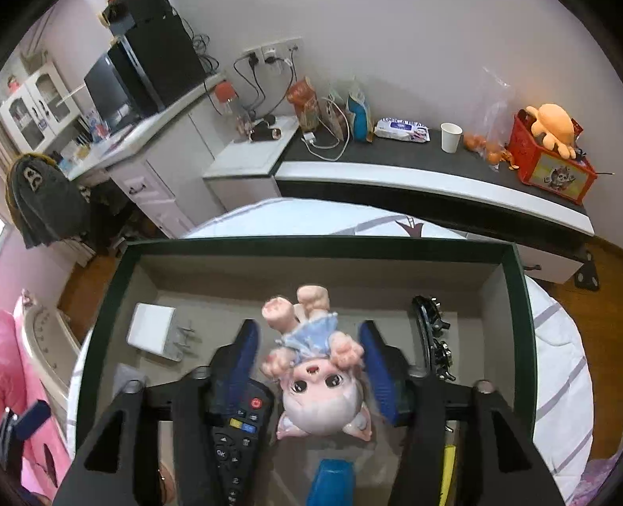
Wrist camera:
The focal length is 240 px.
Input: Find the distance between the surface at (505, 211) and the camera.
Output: 55 centimeters
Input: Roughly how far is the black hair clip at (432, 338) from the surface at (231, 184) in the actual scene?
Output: 84 centimeters
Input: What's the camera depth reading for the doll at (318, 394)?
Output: 10 centimeters
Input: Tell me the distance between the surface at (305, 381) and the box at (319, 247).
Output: 7 centimeters
